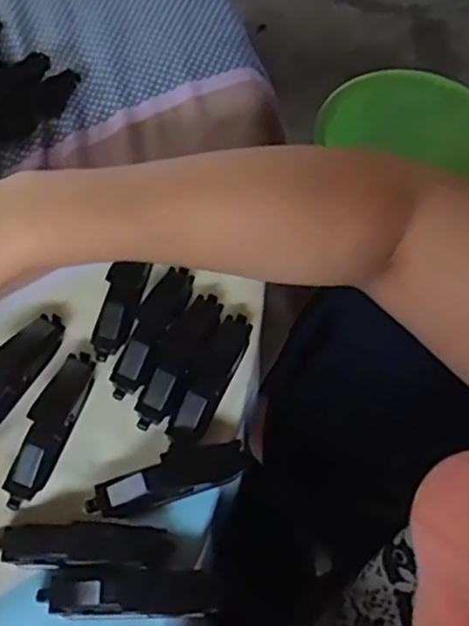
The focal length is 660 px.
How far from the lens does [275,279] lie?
0.35m

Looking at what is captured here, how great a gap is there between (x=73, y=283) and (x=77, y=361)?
5.3 centimetres

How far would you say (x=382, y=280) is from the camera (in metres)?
0.35

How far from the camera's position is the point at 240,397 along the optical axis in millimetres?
353

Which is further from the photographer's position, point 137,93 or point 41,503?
point 137,93

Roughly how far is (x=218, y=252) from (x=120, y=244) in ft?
0.17

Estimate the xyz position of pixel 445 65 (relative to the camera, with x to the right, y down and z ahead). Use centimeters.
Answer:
(64.6, -76.3, 204.9)

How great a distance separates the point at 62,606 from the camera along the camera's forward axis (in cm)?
28.9

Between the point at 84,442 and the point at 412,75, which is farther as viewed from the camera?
the point at 412,75

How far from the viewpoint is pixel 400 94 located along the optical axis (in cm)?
115.9

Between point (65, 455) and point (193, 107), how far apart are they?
23.8 cm

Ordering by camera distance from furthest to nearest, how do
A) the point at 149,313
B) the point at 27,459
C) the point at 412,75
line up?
the point at 412,75, the point at 149,313, the point at 27,459

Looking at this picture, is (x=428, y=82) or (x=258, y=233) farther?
(x=428, y=82)

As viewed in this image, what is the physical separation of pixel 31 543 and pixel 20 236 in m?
0.14

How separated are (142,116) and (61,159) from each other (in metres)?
0.06

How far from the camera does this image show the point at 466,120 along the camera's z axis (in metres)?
1.17

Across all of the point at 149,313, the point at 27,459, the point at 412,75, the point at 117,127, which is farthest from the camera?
the point at 412,75

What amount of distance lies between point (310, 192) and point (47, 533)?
20.2 cm

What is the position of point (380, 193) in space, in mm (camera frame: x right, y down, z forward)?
(69, -57, 319)

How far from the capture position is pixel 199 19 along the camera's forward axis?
0.48 meters

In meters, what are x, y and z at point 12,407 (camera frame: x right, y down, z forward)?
(-0.114, 0.048, 0.331)

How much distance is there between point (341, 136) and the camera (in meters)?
1.23

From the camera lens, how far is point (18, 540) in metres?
0.30
